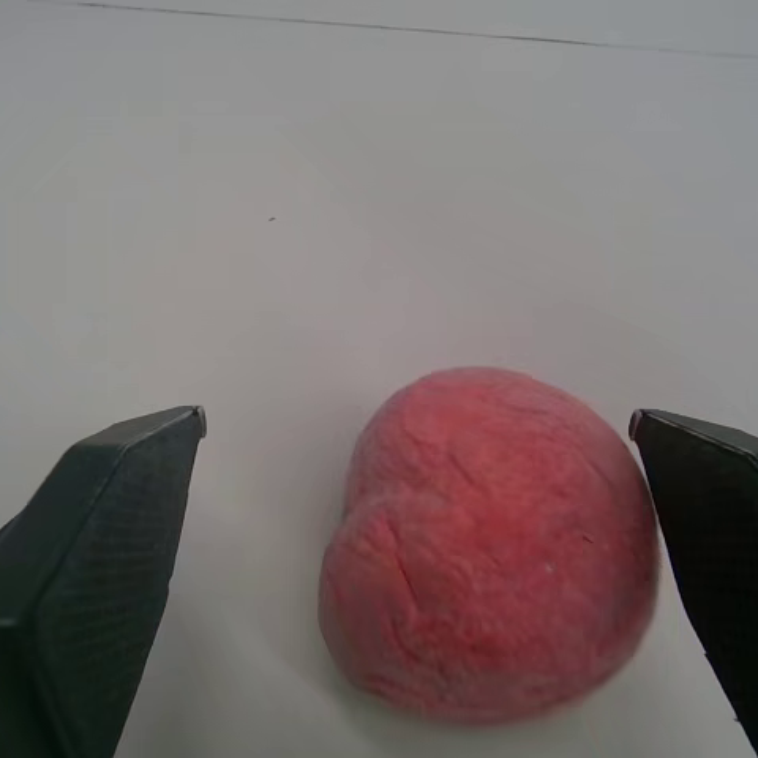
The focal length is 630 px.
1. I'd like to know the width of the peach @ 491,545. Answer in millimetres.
That'd be about 44 mm.
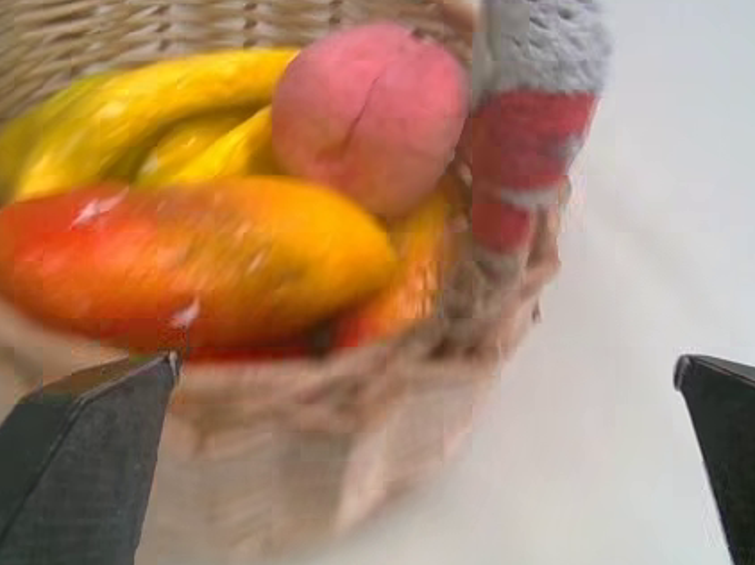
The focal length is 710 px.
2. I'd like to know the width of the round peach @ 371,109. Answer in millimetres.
That'd be about 59 mm.
